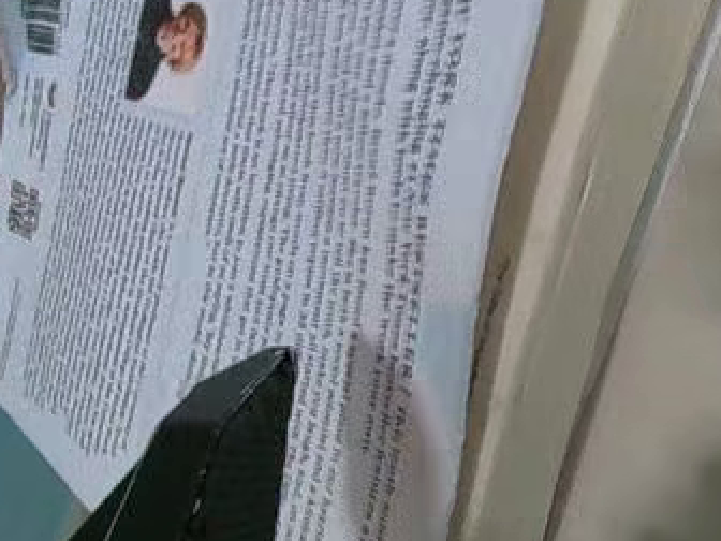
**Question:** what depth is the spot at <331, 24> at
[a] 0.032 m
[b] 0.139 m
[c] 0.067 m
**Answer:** [b]

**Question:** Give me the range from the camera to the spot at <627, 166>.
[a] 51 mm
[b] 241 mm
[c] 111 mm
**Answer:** [c]

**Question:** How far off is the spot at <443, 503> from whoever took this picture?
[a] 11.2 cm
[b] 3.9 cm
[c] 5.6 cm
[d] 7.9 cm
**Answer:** [a]

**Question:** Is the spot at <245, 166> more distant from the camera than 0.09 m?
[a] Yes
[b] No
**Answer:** [a]

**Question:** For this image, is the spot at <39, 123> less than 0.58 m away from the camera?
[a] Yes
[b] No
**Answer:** [a]

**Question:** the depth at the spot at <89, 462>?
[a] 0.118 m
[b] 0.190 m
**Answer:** [b]

